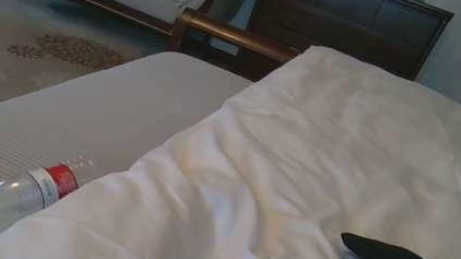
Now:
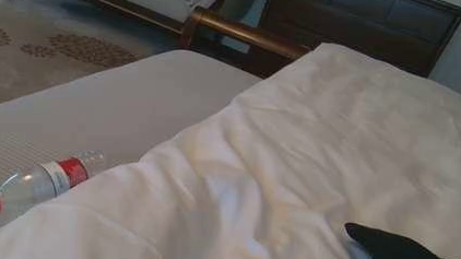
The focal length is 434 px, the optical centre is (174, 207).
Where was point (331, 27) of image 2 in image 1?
[319, 30]
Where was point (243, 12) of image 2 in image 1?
[231, 14]
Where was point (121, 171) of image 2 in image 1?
[112, 180]
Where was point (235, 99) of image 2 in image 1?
[226, 104]
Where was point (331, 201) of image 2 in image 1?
[326, 210]
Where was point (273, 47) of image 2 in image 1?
[262, 49]
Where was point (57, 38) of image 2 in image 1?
[44, 39]
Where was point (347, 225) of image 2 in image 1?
[344, 235]
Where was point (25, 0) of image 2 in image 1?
[12, 0]
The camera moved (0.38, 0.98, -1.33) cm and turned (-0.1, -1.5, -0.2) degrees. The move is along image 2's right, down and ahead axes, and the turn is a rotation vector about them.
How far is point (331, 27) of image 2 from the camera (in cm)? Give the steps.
In image 1: (319, 30)
Lens distortion: small
Corrected for the turn = (319, 30) rotated by (0.1, 1.5, 0.2) degrees = (332, 28)
Shift in x = 332 - 331 = 1 px, too small to triangulate
Depth ≈ 268.7 cm
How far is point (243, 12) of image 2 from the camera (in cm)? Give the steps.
In image 1: (231, 14)
Lens distortion: small
Corrected for the turn = (231, 14) rotated by (0.1, 1.5, 0.2) degrees = (243, 13)
Shift in y = 13 - 12 = 1 px, too small to triangulate
Depth ≈ 295.2 cm
